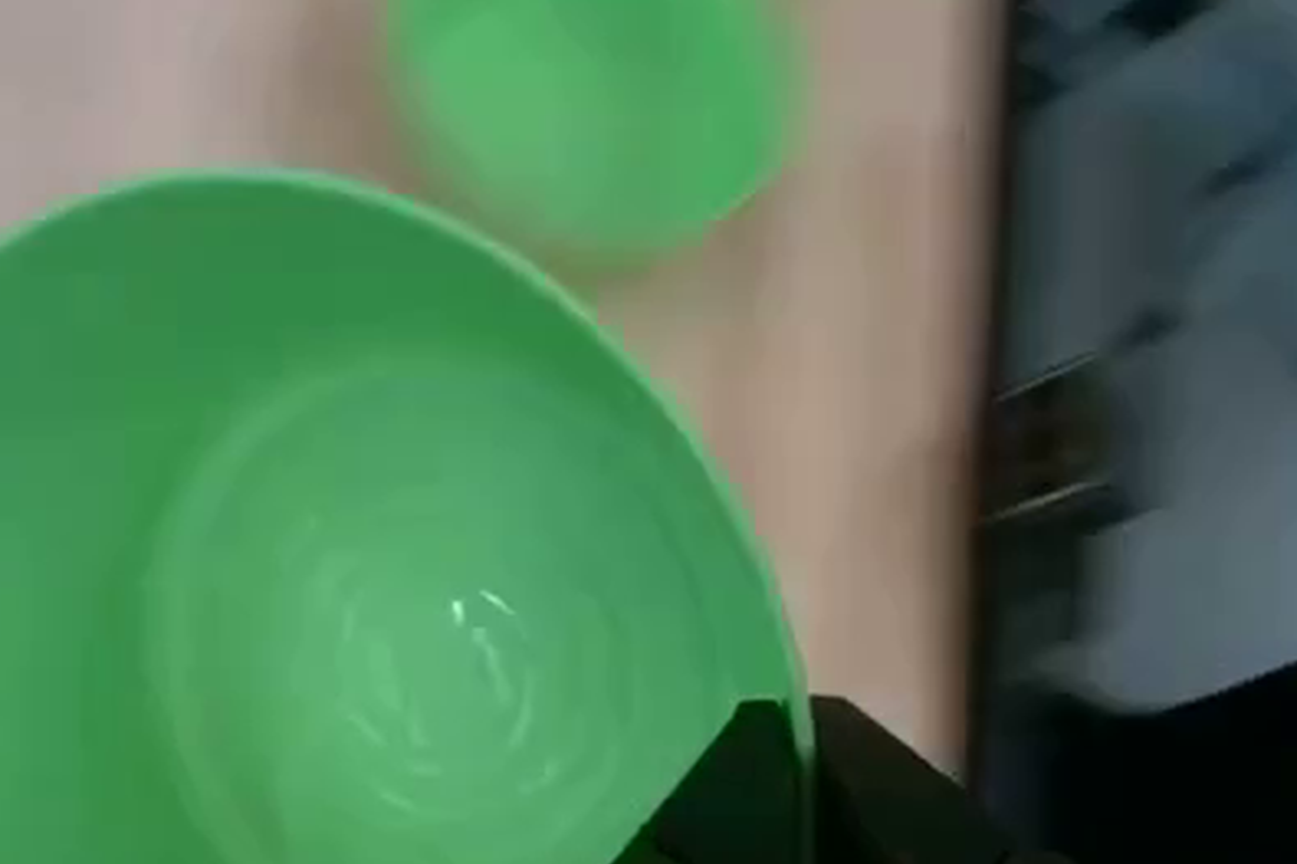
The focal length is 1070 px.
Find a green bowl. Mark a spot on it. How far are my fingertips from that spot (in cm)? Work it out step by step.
Where the fingertips would meet: at (757, 747), depth ~ 11.0 cm
Green bowl: at (595, 67), depth ~ 35.1 cm
Ahead = object depth - fingertip depth = 35.1 - 11.0 = 24.1 cm
Right of the fingertips ~ -3.1 cm
Down from the fingertips ~ -18.3 cm
Distance = sqrt(ahead**2 + right**2 + down**2) = sqrt(24.1**2 + (-3.1)**2 + (-18.3)**2) = 30.4 cm
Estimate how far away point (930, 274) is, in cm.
38.5
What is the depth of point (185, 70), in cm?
30.7
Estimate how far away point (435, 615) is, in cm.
15.1
